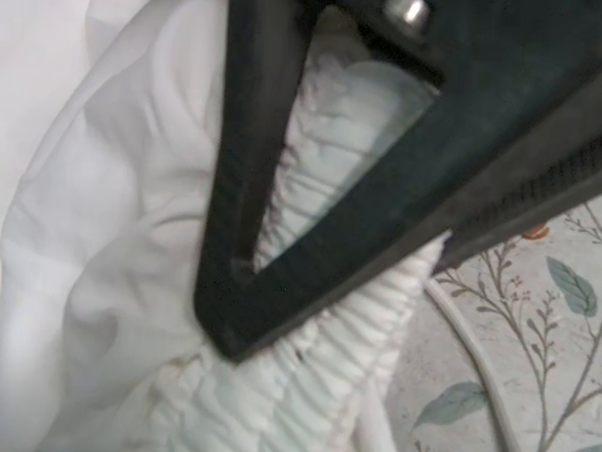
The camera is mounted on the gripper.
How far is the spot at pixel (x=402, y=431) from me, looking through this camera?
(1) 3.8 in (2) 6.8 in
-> 2
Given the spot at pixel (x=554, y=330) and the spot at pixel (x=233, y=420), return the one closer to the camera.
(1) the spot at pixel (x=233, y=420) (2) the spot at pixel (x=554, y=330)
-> 1
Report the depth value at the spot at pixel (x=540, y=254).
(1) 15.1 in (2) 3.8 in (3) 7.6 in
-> 3
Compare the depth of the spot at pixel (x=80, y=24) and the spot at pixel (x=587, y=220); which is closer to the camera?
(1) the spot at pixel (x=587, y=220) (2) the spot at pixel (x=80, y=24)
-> 1
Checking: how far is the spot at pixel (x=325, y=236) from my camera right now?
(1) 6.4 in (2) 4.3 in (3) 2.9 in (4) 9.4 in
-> 3
